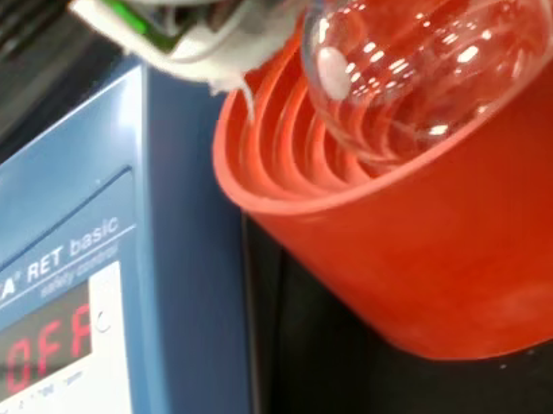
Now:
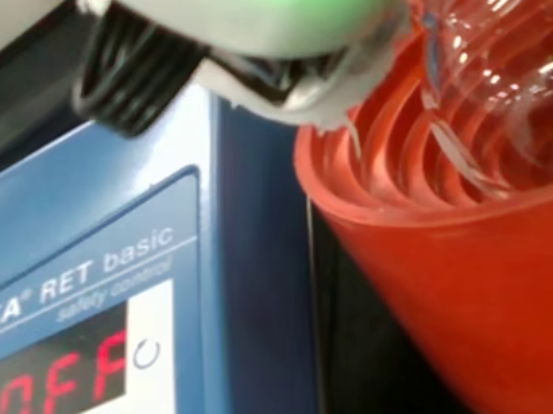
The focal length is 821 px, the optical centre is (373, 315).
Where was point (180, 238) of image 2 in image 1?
[123, 226]
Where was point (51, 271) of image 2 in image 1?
[34, 256]
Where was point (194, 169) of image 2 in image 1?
[130, 167]
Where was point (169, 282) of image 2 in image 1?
[117, 263]
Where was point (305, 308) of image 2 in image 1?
[235, 269]
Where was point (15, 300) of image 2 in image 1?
[10, 280]
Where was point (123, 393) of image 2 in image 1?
[90, 351]
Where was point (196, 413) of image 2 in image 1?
[142, 365]
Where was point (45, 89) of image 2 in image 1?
[18, 92]
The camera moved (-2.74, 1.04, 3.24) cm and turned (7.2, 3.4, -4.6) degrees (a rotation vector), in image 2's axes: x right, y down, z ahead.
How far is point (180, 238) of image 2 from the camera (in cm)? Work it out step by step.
In image 1: (123, 226)
Lens distortion: small
Without the rotation = (123, 226) rotated by (-7.2, -3.4, 4.6) degrees = (75, 307)
Parallax in x = 75 − 180 = -105 px
Pixels from centre = 75 − 373 = -298 px
Depth = (focal length × move right − pixels from centre × move ahead) ÷ parallax = (821 × (-2.74) − (-298) × 3.24) ÷ (-105) = (-2249.54 − (-965.52)) ÷ (-105) = -1284.02 ÷ (-105) = 12.2 cm
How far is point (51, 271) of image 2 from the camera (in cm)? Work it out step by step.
In image 1: (34, 256)
Lens distortion: small
Without the rotation = (34, 256) rotated by (-7.2, -3.4, 4.6) degrees = (-21, 329)
Parallax in x = -21 − 51 = -72 px
Pixels from centre = -21 − 373 = -394 px
Depth = (focal length × move right − pixels from centre × move ahead) ÷ parallax = (821 × (-2.74) − (-394) × 3.24) ÷ (-72) = (-2249.54 − (-1276.56)) ÷ (-72) = -972.98 ÷ (-72) = 13.5 cm
